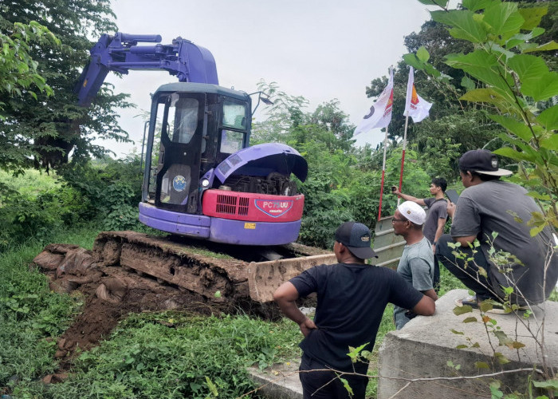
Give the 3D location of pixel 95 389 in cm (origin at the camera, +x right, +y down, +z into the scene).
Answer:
(-165, 170, 440)

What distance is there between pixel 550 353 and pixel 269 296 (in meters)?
3.82

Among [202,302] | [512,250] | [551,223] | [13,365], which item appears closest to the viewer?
[551,223]

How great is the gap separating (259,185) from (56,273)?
12.2 feet

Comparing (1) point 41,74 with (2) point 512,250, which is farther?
(1) point 41,74

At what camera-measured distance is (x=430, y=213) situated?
668 centimetres

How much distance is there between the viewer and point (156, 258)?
24.2 feet

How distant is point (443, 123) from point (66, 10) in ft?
36.4

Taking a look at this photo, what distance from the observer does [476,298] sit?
11.2 feet

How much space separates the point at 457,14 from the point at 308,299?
5.92 metres

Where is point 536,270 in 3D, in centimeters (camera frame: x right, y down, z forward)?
(158, 44, 301)

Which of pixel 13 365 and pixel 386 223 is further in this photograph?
pixel 386 223

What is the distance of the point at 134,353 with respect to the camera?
15.1ft

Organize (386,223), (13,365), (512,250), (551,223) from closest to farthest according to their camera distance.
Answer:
(551,223), (512,250), (13,365), (386,223)

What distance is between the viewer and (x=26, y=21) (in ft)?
37.5

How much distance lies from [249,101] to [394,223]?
4.71 m

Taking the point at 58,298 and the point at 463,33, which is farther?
the point at 58,298

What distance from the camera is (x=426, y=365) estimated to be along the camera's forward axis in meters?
2.69

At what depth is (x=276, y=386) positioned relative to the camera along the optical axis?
4.17 m

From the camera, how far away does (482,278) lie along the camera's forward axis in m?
3.23

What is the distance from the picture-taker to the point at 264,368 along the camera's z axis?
177 inches

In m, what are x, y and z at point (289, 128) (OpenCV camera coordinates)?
(0.29, -1.92, 13.38)

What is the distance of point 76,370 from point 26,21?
373 inches
